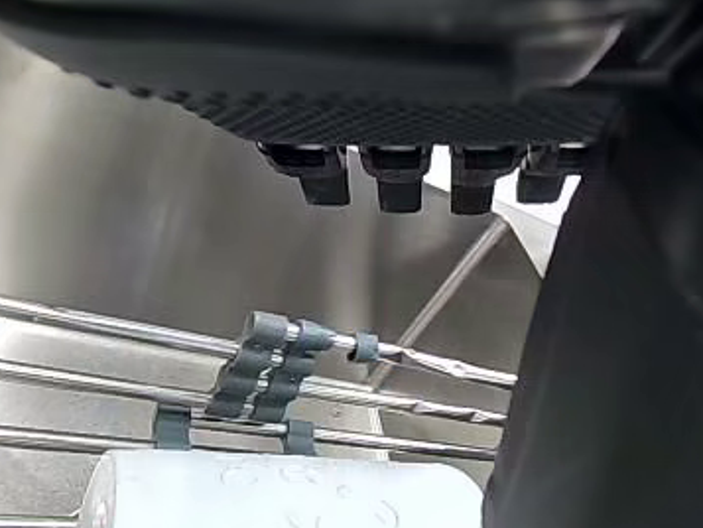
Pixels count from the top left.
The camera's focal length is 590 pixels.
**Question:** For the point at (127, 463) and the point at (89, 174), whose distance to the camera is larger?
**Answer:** the point at (89, 174)

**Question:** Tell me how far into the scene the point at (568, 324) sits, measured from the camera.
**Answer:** about 6.0 centimeters

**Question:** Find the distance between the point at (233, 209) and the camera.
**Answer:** about 39.0 centimeters

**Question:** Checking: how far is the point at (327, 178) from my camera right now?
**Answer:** about 12.9 centimeters

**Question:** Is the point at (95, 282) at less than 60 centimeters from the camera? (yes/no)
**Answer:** yes

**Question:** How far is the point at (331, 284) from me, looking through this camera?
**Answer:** about 44.8 centimeters

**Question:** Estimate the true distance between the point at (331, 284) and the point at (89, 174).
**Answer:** about 17.3 centimeters

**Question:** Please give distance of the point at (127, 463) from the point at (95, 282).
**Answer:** about 24.0 centimeters

